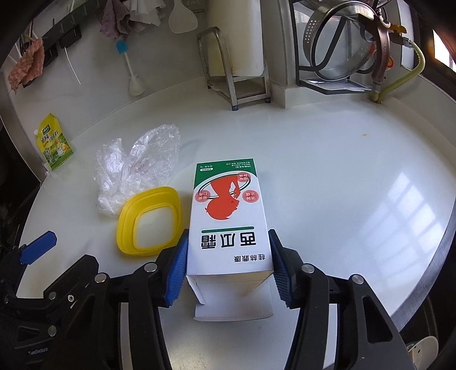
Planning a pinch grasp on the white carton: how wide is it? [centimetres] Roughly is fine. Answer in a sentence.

From the image, the width of the white carton is estimated at 5 centimeters.

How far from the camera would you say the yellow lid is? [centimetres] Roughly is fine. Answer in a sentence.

In this image, the depth of the yellow lid is roughly 18 centimeters.

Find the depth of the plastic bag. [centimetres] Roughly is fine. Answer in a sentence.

The plastic bag lies at roughly 17 centimeters from the camera.

